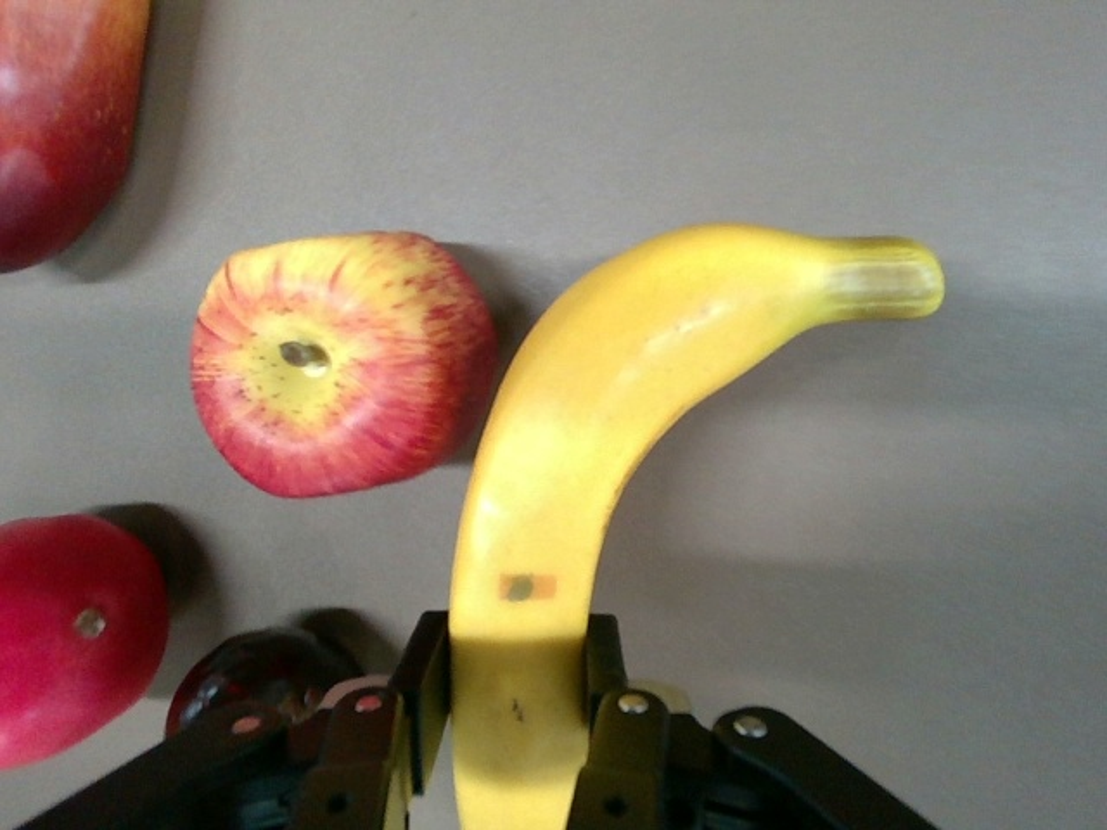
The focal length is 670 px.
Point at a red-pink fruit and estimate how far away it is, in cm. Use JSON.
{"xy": [82, 587], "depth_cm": 19.7}
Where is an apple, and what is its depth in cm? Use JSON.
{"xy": [343, 350], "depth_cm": 14.9}
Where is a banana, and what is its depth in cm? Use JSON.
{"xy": [654, 329], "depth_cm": 13.5}
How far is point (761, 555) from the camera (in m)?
0.198
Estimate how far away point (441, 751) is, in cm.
23.0
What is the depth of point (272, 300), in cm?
14.7
